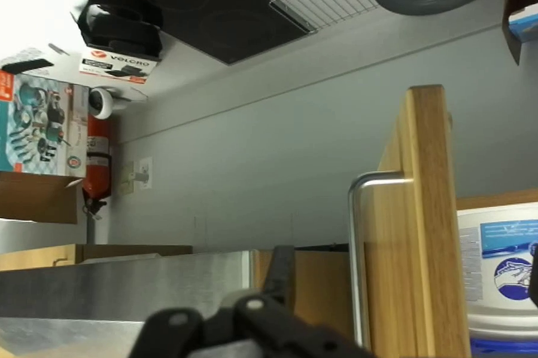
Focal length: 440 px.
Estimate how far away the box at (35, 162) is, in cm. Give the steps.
Real size ≈ 42.5 cm
Opposite edges: (31, 220), (42, 78)
Apparent size = √((42 - 31)² + (220 - 78)²) = 142 px
Distance from the camera = focal length · real size / apparent size = 440 · 42.5 / 142 = 131.7 cm
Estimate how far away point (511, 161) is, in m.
0.916
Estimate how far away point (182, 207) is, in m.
1.426
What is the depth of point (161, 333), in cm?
10.2
